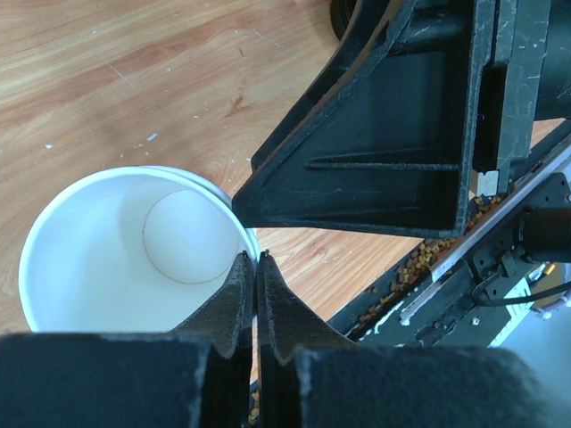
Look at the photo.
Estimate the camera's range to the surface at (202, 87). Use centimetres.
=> Close to 30.4 cm.
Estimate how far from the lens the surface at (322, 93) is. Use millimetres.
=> Roughly 184 mm.
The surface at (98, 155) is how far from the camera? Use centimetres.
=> It's about 26.7 cm away.
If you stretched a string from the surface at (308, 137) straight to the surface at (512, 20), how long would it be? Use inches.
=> My estimate is 2.5 in.
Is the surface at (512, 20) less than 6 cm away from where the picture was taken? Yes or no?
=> No.
